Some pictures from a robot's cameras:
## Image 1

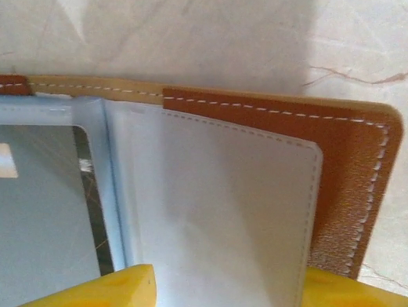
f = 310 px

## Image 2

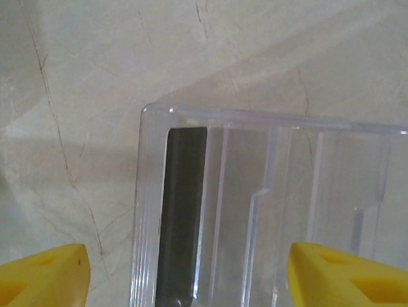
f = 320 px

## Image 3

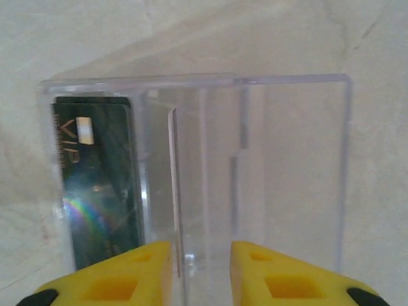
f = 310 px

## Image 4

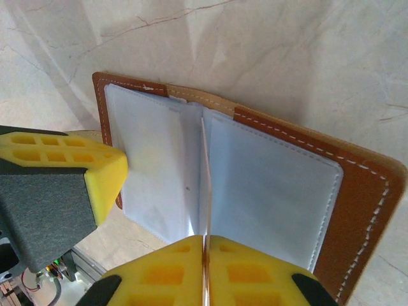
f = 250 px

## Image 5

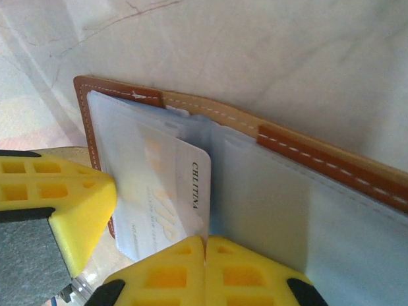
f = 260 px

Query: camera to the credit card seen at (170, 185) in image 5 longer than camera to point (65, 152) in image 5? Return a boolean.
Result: False
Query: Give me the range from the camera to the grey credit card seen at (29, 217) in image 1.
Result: Approx. 9.7 centimeters.
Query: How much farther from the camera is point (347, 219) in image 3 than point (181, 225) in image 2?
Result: 5.3 centimeters.
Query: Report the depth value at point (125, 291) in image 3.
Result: Approx. 7.1 centimeters.
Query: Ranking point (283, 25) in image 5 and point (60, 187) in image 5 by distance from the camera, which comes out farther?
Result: Point (60, 187) in image 5.
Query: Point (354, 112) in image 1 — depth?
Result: Approx. 7.0 centimeters.
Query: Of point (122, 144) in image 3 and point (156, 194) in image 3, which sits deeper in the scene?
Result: Point (156, 194) in image 3.
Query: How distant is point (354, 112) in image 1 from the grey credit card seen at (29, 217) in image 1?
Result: Approx. 9.8 centimeters.
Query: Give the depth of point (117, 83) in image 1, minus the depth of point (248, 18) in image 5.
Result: 2.2 centimeters.
